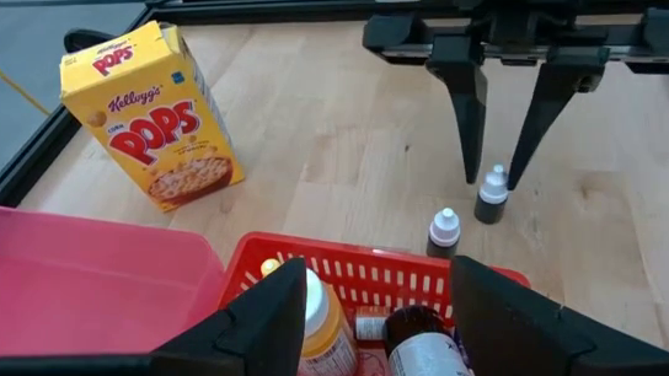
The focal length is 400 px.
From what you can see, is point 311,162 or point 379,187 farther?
point 311,162

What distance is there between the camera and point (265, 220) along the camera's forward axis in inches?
11.80

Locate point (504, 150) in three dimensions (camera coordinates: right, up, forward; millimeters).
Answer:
(130, 29, 303)

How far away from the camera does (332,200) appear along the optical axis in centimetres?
30.1

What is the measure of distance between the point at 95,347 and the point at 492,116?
33.7 cm

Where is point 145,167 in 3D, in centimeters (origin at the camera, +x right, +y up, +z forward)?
(-13.2, 1.4, 28.0)

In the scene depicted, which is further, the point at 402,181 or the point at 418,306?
the point at 402,181

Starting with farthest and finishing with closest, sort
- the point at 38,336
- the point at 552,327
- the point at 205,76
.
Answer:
the point at 205,76 → the point at 38,336 → the point at 552,327

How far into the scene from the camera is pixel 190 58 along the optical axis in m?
0.26

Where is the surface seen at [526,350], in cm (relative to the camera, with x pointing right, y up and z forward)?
(3.4, -2.9, 6.8)

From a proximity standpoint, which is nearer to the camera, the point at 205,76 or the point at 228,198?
the point at 228,198

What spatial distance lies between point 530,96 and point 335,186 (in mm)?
183

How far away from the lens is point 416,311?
0.20 m

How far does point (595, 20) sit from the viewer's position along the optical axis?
380 millimetres

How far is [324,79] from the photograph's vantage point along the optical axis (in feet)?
1.29

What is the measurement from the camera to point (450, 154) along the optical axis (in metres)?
0.31

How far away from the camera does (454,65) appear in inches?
9.16

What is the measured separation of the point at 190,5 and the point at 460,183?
0.40m

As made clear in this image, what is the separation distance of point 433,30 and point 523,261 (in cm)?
15.4

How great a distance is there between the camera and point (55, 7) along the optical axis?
106.70 inches

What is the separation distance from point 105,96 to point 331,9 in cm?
28.5

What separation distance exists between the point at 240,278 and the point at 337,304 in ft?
0.23

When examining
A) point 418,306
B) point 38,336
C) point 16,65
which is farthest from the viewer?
point 16,65
